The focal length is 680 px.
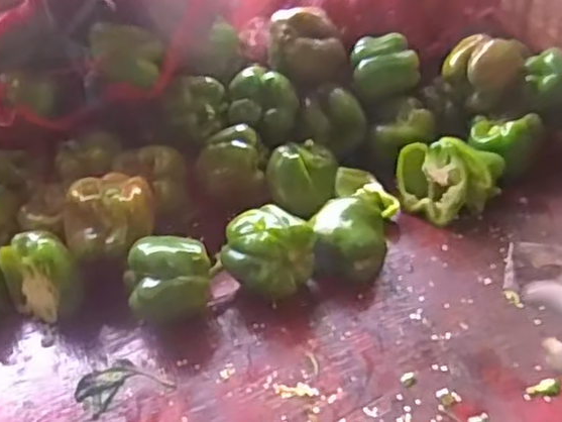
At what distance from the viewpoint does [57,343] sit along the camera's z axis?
0.711 meters

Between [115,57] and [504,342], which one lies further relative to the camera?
[115,57]

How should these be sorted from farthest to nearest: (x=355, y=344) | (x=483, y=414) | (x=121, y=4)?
(x=121, y=4) → (x=355, y=344) → (x=483, y=414)

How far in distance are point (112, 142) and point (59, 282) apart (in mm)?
224

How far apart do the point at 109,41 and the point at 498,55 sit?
0.459 m

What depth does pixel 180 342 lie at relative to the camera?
2.257 feet

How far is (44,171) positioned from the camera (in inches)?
33.84

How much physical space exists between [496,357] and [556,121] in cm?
33.3

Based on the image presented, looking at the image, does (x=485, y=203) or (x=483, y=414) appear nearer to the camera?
(x=483, y=414)

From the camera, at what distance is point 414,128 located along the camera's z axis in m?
0.851

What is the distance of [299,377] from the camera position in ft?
2.145

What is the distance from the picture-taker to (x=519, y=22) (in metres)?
1.053

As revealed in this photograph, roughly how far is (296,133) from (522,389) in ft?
1.297

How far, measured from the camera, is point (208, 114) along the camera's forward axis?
2.766ft

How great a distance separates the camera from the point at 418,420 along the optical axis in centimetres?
61.5

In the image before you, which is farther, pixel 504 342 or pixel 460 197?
pixel 460 197

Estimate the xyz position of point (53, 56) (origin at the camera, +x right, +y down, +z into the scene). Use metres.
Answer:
(-0.261, -0.178, 0.781)

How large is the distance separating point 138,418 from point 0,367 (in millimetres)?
167

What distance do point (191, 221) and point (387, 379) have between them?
319mm

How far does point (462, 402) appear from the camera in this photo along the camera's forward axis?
2.068ft

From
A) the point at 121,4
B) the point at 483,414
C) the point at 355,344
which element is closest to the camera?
the point at 483,414

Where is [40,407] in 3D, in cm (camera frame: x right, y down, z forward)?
(-23.0, 18.8, 65.1)

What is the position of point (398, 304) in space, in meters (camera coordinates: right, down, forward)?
(0.122, 0.098, 0.718)
